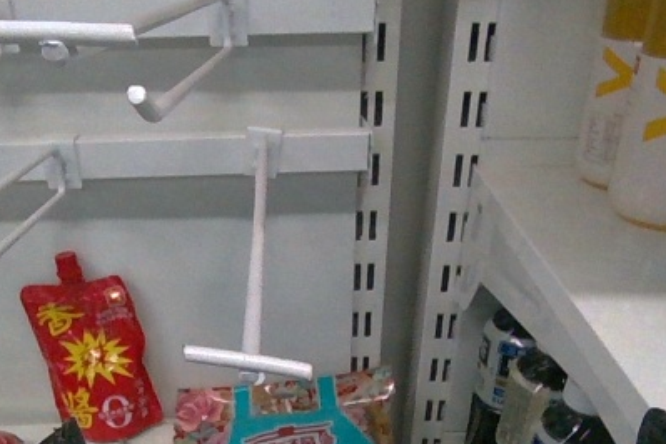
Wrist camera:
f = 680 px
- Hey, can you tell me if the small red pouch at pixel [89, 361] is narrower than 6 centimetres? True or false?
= false
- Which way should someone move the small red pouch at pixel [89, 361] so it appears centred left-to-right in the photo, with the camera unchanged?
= right
